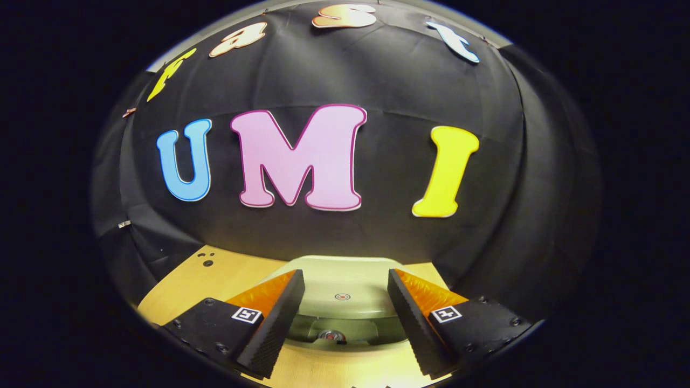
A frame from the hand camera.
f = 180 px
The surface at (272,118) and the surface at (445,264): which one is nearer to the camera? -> surface at (272,118)
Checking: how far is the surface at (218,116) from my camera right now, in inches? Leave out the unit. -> 13.0
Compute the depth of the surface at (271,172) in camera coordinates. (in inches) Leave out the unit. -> 16.3
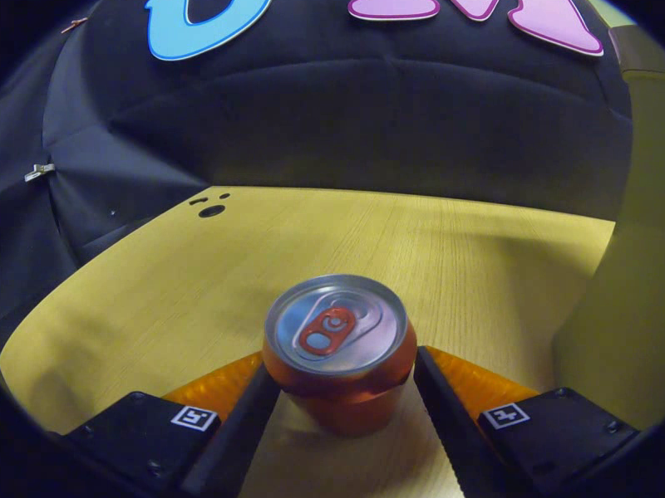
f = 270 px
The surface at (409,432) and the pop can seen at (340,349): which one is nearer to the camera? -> pop can seen at (340,349)
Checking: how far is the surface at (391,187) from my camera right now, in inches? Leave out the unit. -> 17.7
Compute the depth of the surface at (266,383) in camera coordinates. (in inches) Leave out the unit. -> 4.4
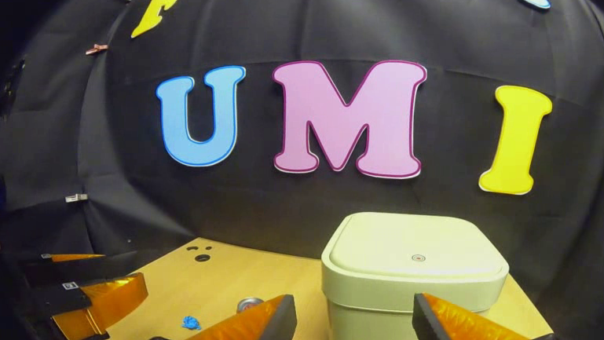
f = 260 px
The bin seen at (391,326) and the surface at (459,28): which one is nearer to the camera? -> bin seen at (391,326)
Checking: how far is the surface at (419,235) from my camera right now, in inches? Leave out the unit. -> 10.8
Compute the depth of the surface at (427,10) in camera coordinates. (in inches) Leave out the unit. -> 16.4
